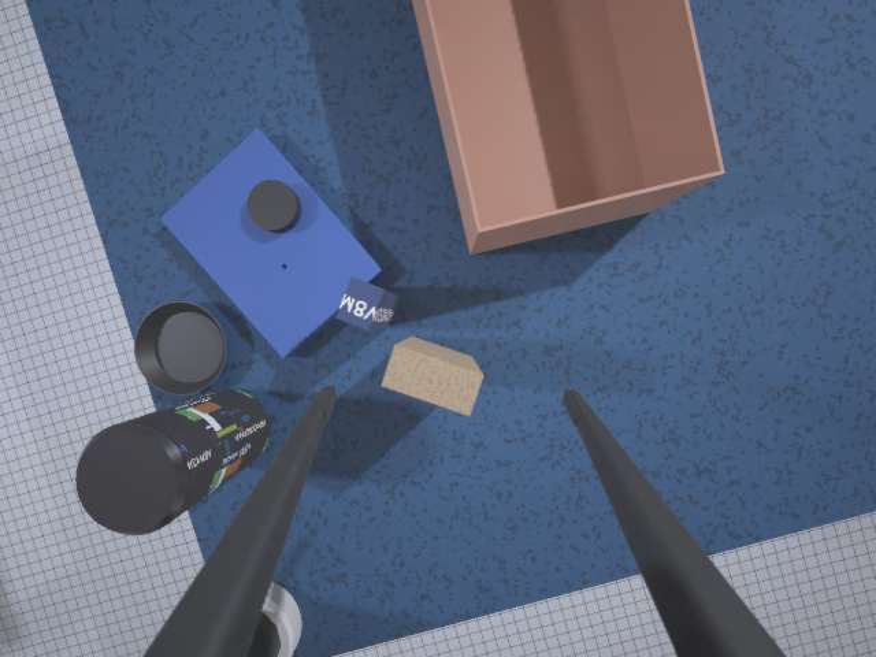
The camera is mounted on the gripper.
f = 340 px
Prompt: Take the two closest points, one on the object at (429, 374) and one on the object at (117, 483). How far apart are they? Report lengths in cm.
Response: 13.5

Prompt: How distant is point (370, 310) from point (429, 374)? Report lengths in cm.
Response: 6.5

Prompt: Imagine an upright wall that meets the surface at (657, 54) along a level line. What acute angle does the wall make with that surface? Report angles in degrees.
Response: 0

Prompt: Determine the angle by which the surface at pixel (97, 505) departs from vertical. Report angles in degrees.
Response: 90

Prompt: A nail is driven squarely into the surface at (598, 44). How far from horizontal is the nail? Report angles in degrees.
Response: 90

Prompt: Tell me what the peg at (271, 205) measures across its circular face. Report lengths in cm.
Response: 4.3

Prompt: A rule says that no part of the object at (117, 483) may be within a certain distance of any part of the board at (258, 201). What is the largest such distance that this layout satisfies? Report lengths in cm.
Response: 5.0

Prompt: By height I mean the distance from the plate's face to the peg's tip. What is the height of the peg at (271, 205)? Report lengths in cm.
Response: 1.1

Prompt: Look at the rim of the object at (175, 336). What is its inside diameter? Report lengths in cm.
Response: 8.4

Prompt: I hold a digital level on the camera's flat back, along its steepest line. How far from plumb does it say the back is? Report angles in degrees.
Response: 88

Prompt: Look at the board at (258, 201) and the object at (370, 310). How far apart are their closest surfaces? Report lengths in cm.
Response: 0.4

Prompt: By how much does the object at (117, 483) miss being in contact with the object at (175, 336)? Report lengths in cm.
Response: 0.6

